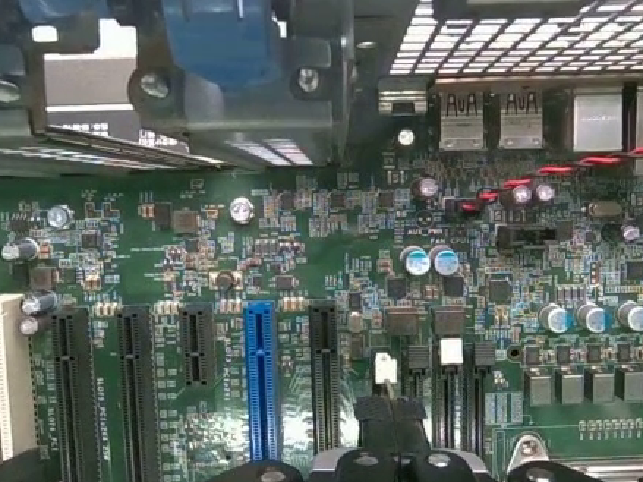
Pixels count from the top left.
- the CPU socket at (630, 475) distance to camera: 18.7 cm.
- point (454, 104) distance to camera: 16.8 cm.
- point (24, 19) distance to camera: 7.7 cm.
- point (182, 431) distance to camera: 19.7 cm.
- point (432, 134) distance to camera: 18.2 cm.
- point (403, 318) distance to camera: 18.5 cm.
